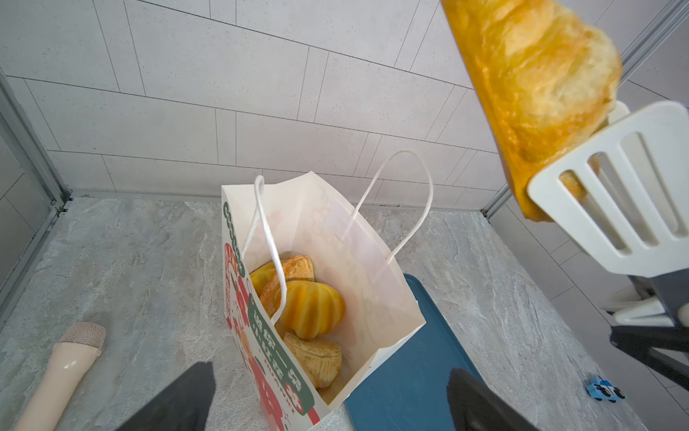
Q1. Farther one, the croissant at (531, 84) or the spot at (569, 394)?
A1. the spot at (569, 394)

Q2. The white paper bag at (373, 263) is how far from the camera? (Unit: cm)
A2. 28.3 centimeters

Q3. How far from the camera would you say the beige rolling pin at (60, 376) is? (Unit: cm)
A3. 27.7 centimeters

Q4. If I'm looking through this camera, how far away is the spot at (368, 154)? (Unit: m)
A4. 0.657 meters

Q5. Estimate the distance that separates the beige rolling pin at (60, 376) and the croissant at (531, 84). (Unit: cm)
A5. 50.6 centimeters

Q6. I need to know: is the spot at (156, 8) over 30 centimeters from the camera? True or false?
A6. true

